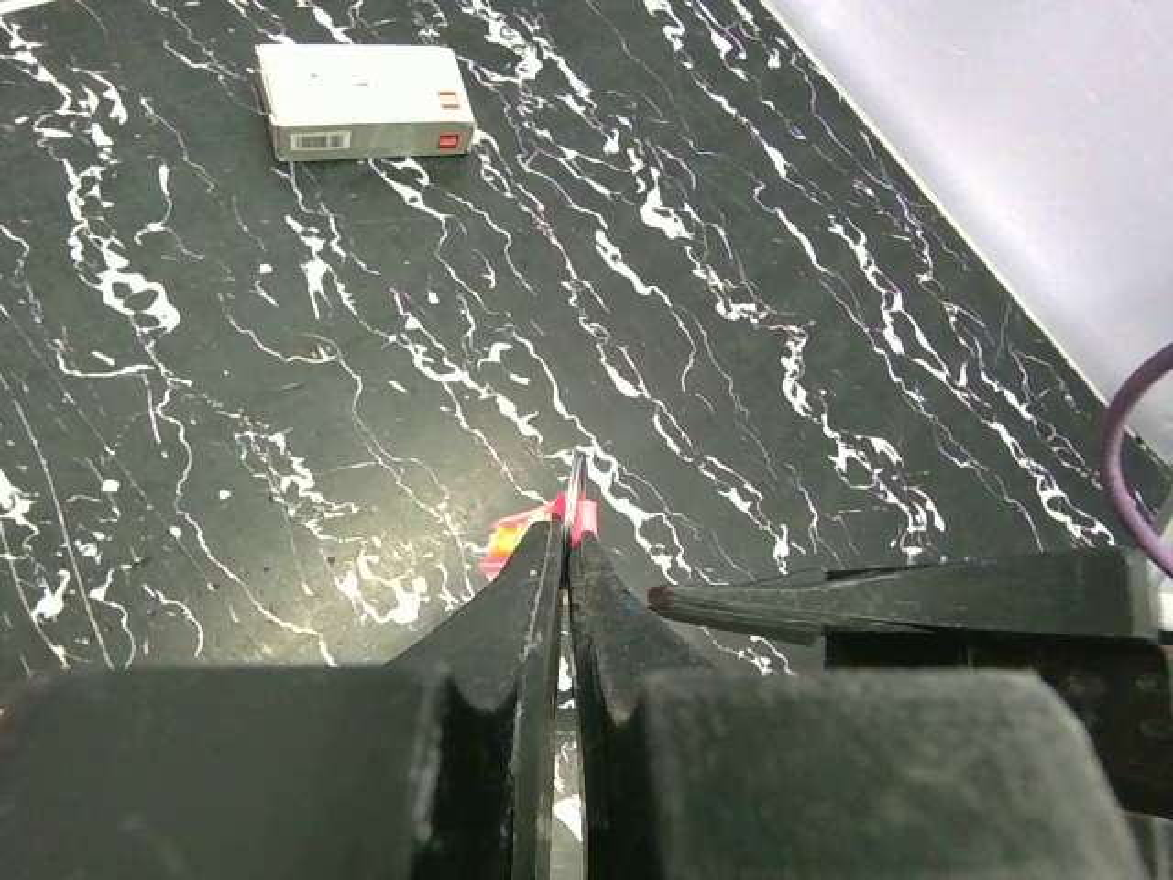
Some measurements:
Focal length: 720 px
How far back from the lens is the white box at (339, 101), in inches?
16 in
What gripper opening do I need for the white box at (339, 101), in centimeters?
6 cm
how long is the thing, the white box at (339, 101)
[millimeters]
111 mm
